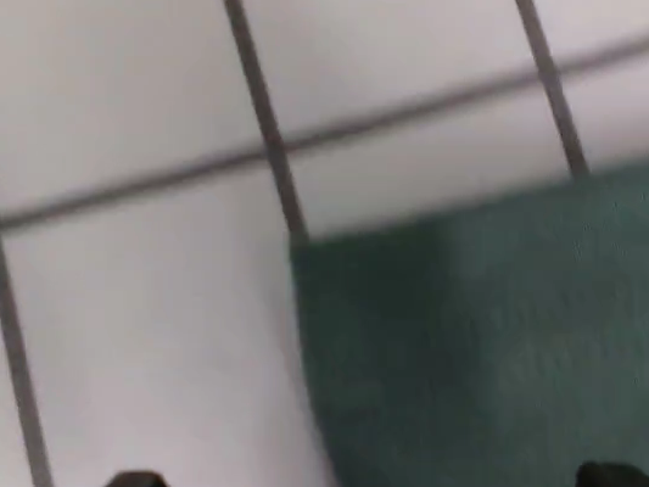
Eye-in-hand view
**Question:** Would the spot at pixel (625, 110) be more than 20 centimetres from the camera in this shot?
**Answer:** No.

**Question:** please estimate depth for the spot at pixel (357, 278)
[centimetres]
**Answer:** 15.8 centimetres.

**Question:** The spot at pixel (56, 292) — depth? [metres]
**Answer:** 0.156 metres.

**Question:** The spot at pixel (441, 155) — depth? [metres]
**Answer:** 0.162 metres.

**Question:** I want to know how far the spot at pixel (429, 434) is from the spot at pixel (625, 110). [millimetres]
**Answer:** 57 millimetres.

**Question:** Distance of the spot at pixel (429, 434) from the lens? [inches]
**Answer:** 6.0 inches.

